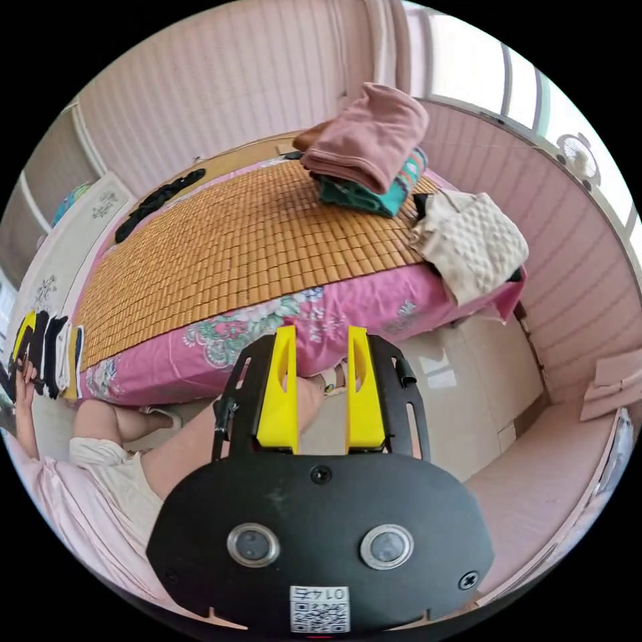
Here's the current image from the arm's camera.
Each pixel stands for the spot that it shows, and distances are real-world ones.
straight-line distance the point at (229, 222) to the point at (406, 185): 53.0 cm.
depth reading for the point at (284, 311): 33.7 cm.
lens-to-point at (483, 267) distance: 27.1 cm.
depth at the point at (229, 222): 50.1 cm.
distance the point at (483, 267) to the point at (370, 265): 23.6 cm.
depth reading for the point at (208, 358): 33.0 cm.
